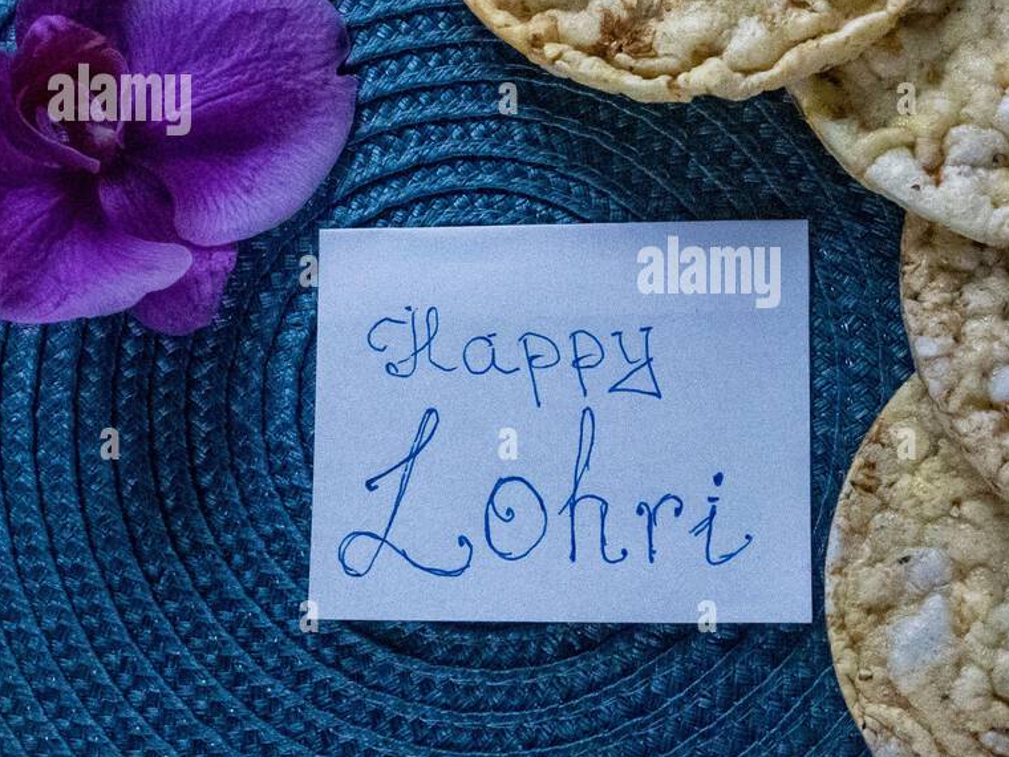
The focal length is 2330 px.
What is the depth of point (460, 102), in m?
0.370
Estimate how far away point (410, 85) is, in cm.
37.1
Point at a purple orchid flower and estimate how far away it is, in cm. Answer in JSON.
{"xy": [124, 148], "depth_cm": 36.2}
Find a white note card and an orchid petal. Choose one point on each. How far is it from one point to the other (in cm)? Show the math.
White note card: at (564, 425), depth ≈ 36.7 cm
Orchid petal: at (238, 86), depth ≈ 36.4 cm
Difference in the image plane ≈ 7.4 cm
Depth difference = 36.7 − 36.4 = 0.3 cm
Total distance = √(difference in the image plane² + depth difference²) = √(7.4² + 0.3²) = 7.4 cm
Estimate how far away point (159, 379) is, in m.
0.372
